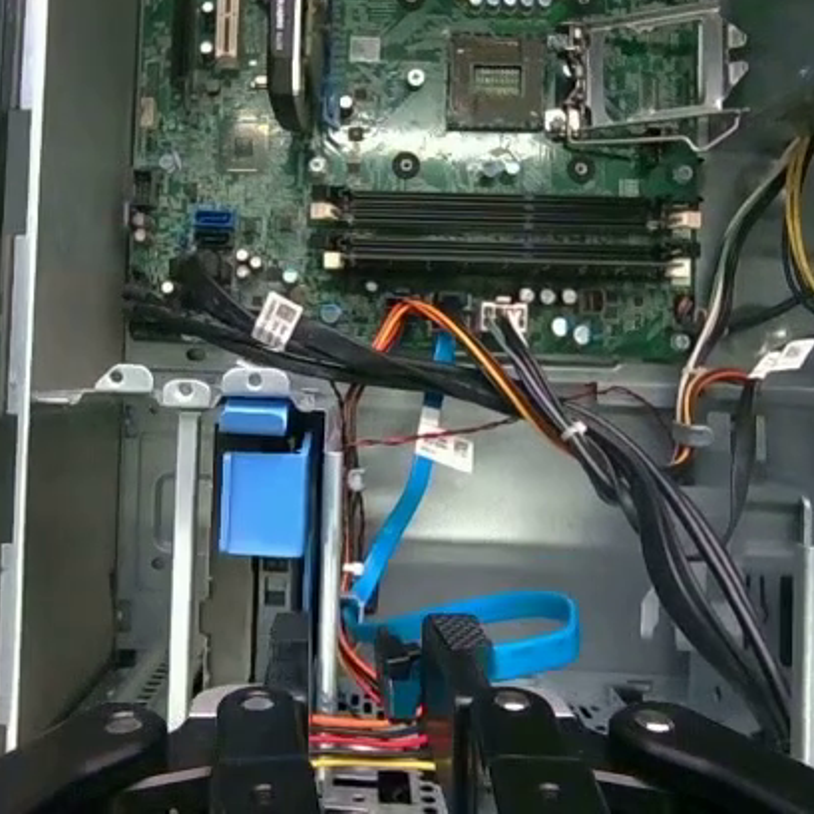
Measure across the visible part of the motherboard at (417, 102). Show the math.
Actual size ≈ 22.7 cm
Opposite edges: (139, 95), (664, 109)
Apparent size = √((664 − 139)² + (109 − 95)²) = 525 px
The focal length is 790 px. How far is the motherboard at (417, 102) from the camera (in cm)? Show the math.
Depth = focal length × actual size ÷ apparent size = 790 × 22.7 ÷ 525 = 34.2 cm
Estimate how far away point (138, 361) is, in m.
0.352
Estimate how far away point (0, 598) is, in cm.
19.4
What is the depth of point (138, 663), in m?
0.325
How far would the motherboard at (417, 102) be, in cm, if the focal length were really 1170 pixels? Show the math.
Depth = focal length × actual size ÷ apparent size = 1170 × 22.7 ÷ 525 = 50.6 cm
